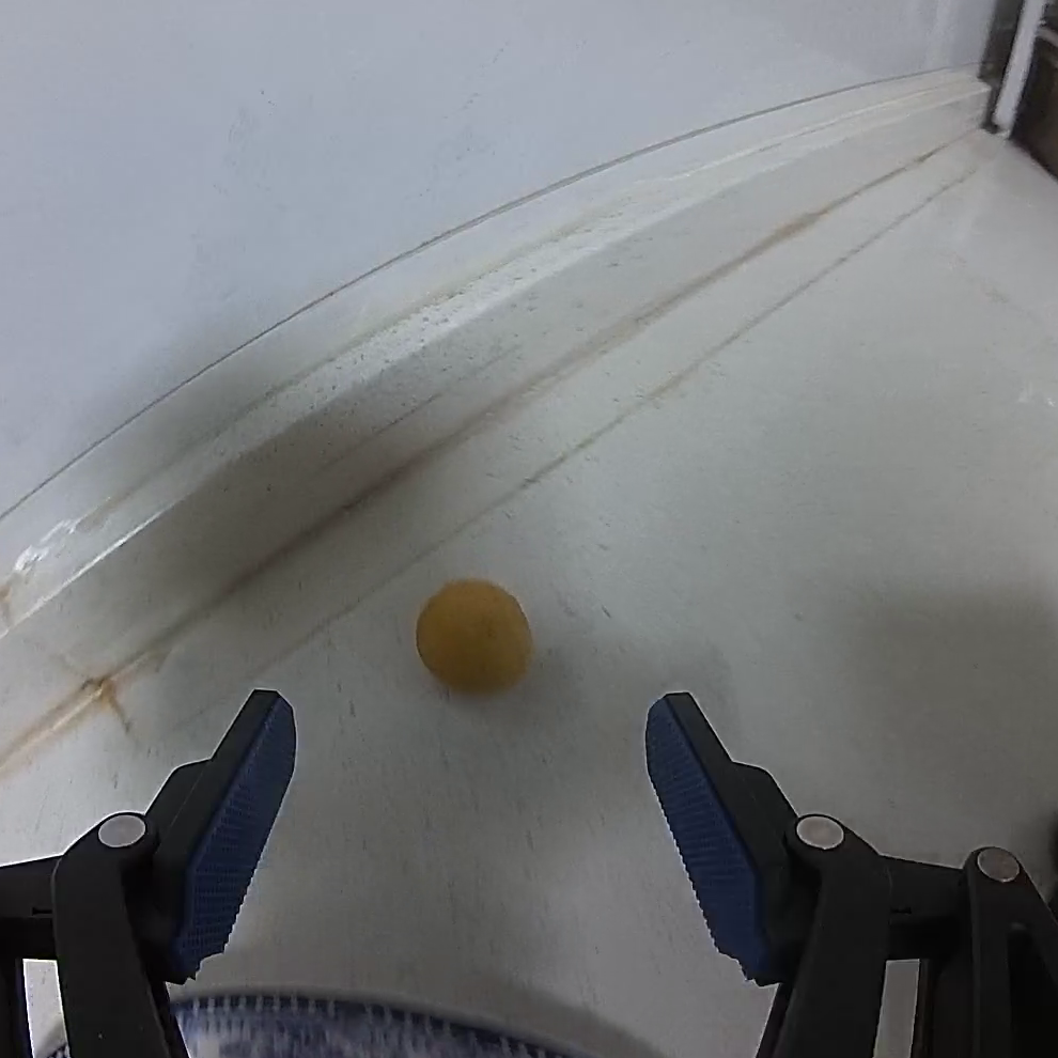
Between the small round yellow-brown fruit at (475,636) and the plate at (261,1051), how far is it in centimeters? -> 11.6
Planning a pinch grasp on the small round yellow-brown fruit at (475,636): how wide is it in centimeters? -> 2.8
Could you estimate how far the small round yellow-brown fruit at (475,636) is from the camera in centimeters? -> 15.2
